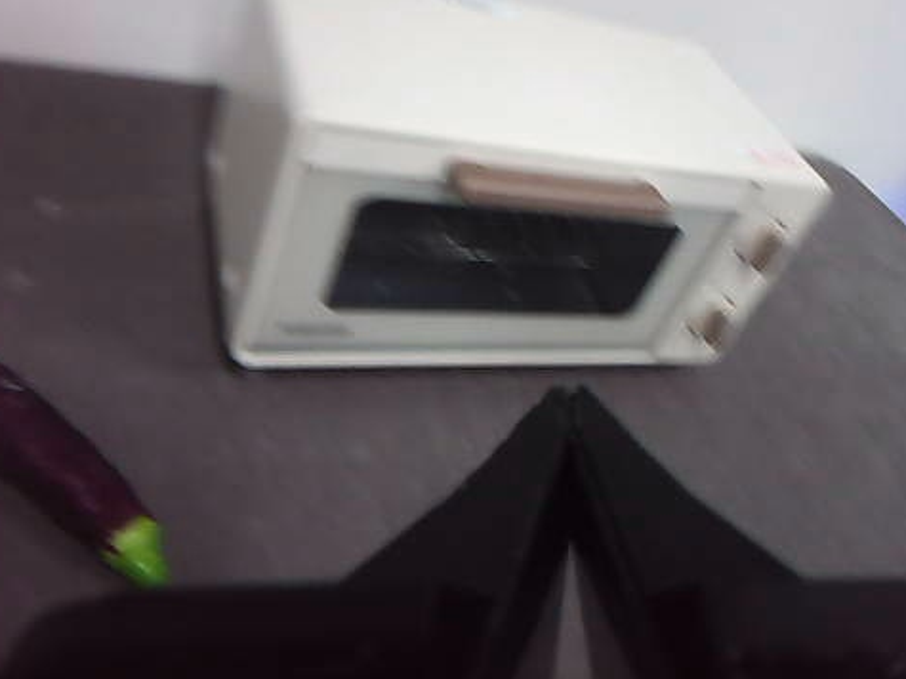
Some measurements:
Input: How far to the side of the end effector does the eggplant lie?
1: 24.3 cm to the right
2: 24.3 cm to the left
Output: 2
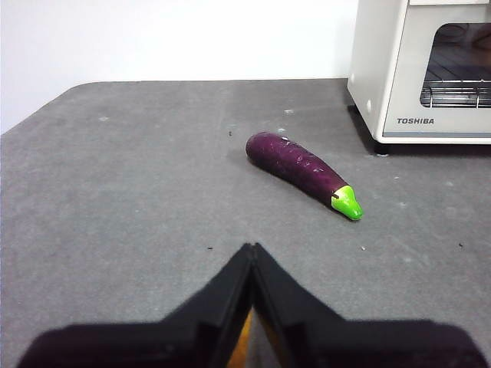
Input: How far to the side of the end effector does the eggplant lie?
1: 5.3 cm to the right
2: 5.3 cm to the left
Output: 1
